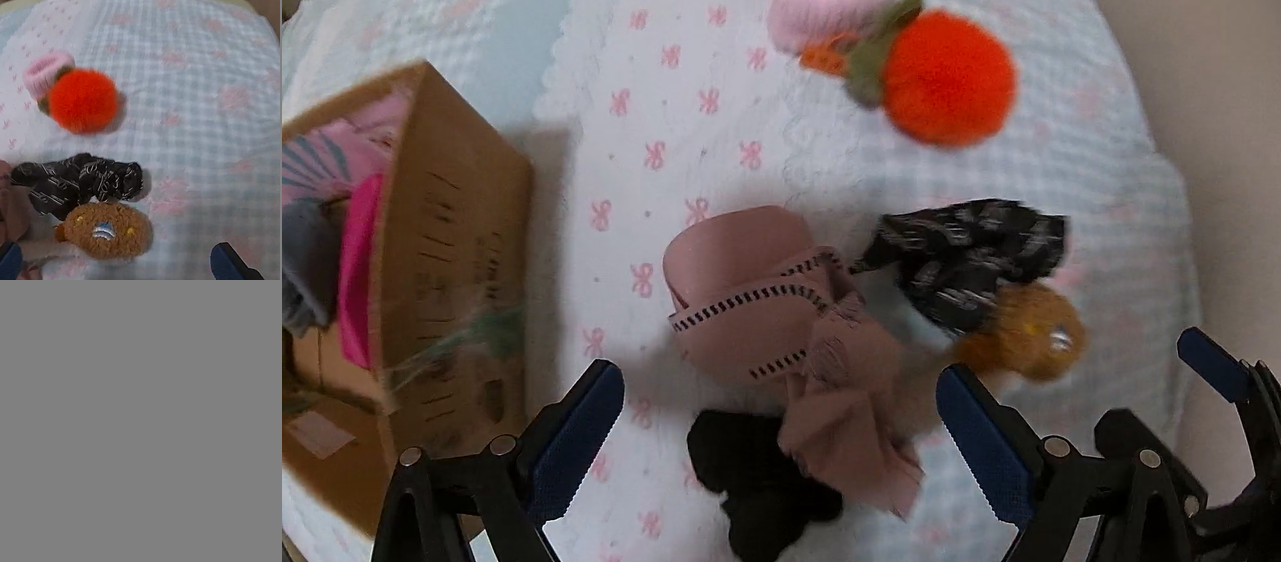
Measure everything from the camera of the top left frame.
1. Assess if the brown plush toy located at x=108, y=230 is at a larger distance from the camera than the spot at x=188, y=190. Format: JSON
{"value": false}
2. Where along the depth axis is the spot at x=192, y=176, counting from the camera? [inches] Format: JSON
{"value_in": 8.5}
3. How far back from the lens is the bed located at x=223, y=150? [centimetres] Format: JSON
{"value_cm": 22.9}
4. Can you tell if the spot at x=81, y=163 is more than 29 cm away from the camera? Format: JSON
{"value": false}
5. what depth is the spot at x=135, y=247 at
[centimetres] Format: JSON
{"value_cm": 15.8}
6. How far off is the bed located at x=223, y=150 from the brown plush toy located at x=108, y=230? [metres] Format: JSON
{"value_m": 0.146}
